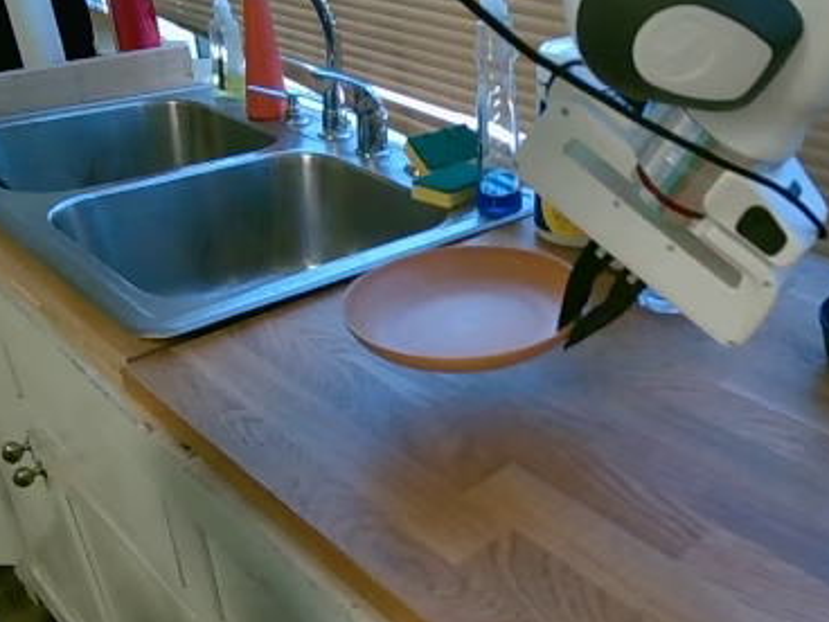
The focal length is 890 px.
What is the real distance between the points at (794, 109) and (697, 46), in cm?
8.5
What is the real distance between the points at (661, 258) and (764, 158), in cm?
9.9
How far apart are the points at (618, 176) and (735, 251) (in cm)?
8.9
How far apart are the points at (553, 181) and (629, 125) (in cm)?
6.4
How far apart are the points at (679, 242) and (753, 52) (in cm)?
15.6
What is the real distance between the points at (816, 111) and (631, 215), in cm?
13.1
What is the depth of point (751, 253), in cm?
52.9
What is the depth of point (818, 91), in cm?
46.1
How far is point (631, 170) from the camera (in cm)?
55.3
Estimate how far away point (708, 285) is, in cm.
56.5
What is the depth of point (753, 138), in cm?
48.4
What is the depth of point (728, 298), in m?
0.563
